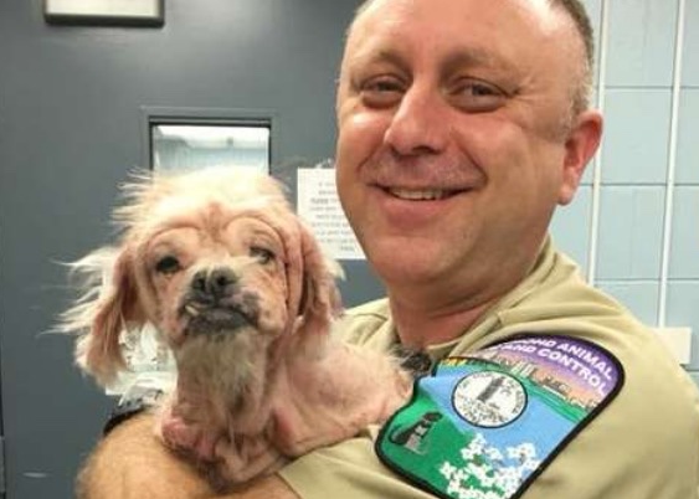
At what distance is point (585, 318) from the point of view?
0.88 metres

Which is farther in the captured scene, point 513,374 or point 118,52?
point 118,52

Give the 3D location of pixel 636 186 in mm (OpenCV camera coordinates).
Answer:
(733, -160, 2041)

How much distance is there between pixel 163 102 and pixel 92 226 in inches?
14.2

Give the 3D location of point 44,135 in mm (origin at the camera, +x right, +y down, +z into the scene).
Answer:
(-755, -281, 1925)

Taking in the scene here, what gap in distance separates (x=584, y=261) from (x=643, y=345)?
1.23m

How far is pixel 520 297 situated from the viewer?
0.99 meters

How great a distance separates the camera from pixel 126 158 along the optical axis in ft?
6.42

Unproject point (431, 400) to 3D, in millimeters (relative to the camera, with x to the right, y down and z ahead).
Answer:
(80, 148, 771)

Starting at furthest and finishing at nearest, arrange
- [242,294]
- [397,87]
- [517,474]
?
[397,87], [242,294], [517,474]

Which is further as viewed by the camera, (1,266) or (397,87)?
(1,266)

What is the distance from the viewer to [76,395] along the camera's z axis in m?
1.99

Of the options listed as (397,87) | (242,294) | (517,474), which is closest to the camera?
(517,474)

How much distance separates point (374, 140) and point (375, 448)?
431 millimetres

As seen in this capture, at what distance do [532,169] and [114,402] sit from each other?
1409 millimetres

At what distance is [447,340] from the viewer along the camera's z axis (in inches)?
43.0

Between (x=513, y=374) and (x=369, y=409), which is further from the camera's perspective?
(x=369, y=409)

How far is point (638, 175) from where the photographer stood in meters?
2.04

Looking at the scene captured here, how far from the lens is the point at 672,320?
207 cm

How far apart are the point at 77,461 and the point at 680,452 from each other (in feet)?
5.34

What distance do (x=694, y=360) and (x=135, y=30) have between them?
1657 mm

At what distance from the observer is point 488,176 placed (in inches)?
38.0

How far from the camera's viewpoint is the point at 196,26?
76.8 inches
